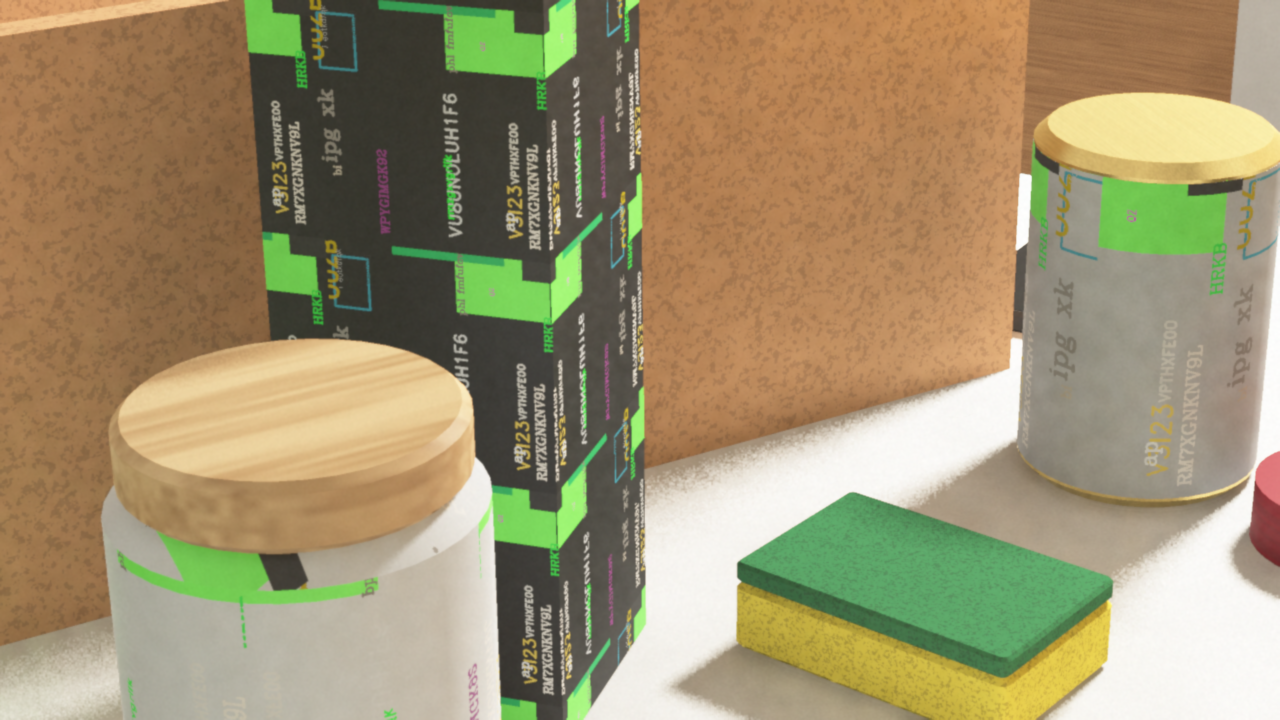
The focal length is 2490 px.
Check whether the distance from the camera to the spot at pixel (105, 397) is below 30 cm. no
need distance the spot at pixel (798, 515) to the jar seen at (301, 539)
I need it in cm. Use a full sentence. The real-world distance between the spot at pixel (798, 515) and the jar seen at (301, 539) is approximately 31.2 cm.
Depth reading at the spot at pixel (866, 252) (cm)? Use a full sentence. Relative to the camera, the spot at pixel (866, 252) sits at a depth of 79.8 cm.
